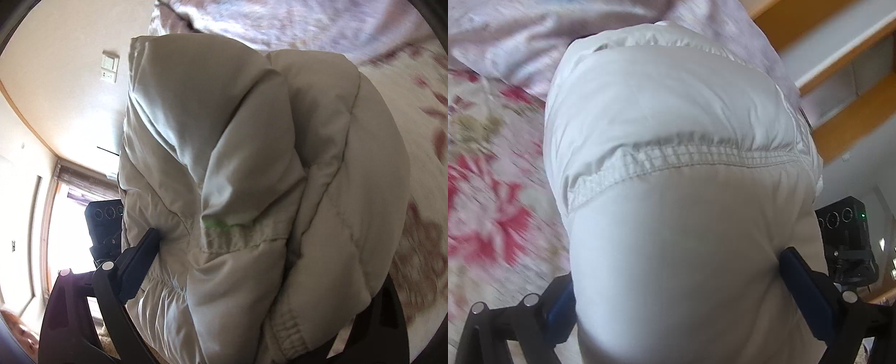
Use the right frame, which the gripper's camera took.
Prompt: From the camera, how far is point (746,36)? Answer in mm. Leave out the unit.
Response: 357

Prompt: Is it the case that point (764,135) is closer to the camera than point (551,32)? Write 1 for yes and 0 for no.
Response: 1

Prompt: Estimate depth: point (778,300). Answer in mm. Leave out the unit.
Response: 86

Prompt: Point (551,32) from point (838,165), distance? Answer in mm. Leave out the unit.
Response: 1935

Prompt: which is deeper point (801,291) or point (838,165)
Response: point (838,165)

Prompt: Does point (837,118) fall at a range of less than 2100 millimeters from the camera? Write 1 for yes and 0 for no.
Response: 1

